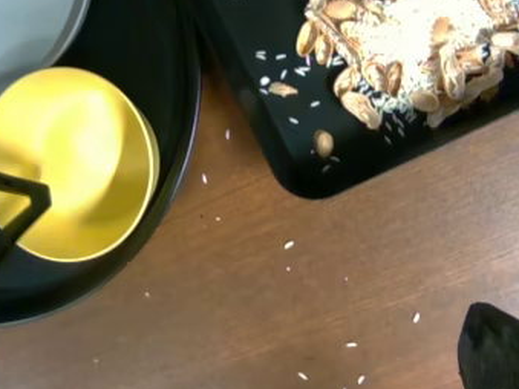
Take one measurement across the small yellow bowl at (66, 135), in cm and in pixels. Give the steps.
Real span: about 11.9 cm
Edges: (28, 75), (116, 247)
Span in pixels = sqrt((116 - 28)^2 + (247 - 75)^2) = 193 px
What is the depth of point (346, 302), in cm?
32.5
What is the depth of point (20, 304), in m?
0.366
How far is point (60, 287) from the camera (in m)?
0.361
